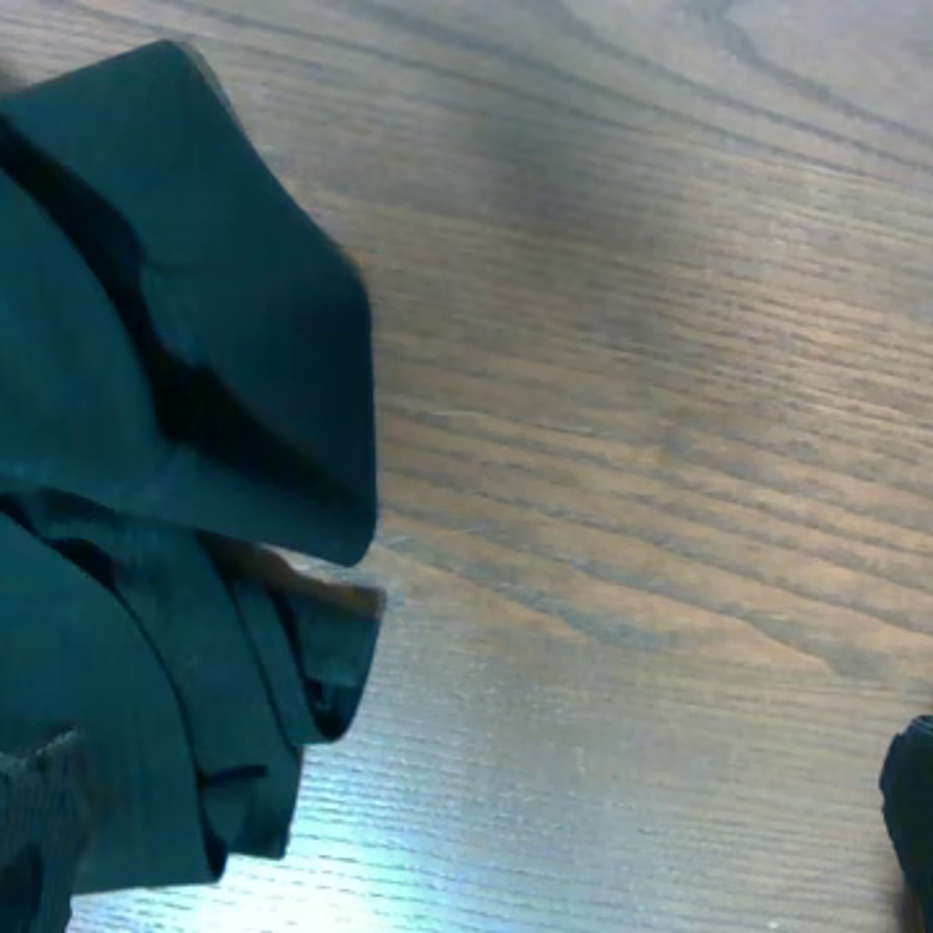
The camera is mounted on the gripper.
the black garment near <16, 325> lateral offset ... left: 5 inches
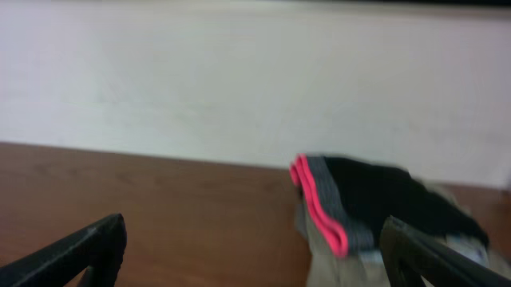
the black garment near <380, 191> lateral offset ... right: 8 inches
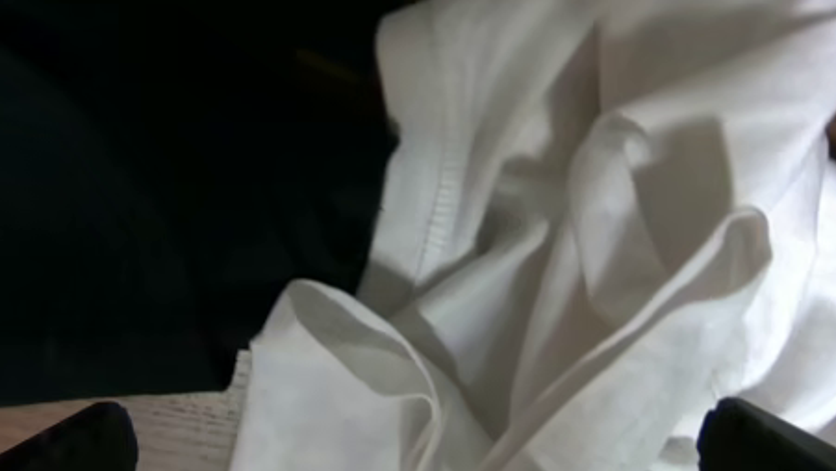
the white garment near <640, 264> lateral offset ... right: 2 inches
